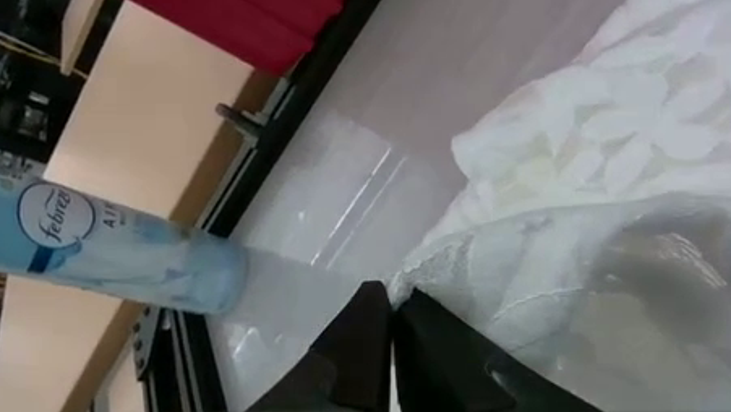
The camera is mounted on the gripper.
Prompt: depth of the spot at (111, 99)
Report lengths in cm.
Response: 85.6

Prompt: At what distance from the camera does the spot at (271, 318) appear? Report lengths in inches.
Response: 13.4

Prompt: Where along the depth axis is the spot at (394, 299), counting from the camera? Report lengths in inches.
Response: 3.8

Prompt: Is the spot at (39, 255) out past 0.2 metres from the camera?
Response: Yes.

